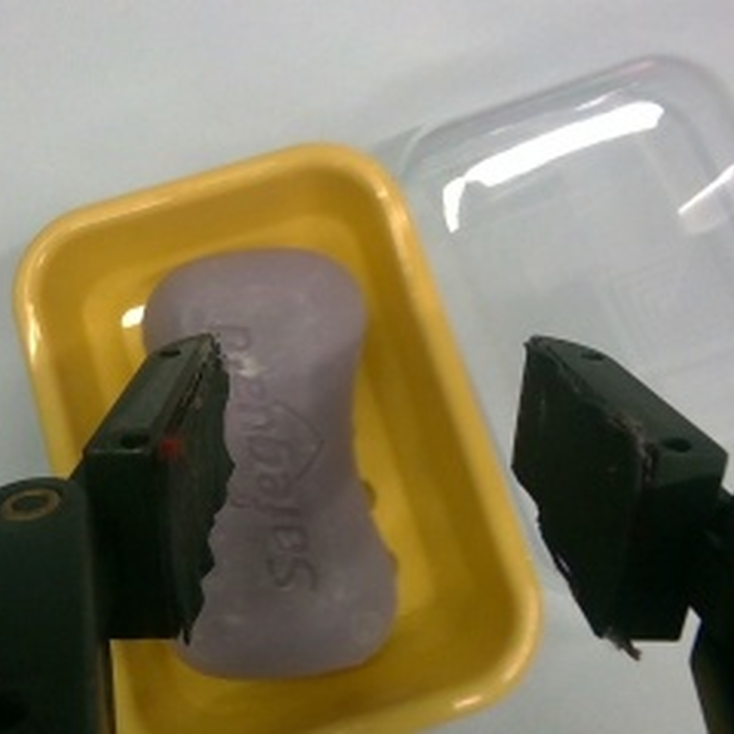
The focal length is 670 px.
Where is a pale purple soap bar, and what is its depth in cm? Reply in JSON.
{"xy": [289, 460], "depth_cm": 13.5}
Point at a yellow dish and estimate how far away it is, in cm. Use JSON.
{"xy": [41, 292], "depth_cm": 14.8}
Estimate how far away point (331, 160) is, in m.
0.152
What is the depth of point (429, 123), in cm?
19.2
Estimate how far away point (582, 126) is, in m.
0.192
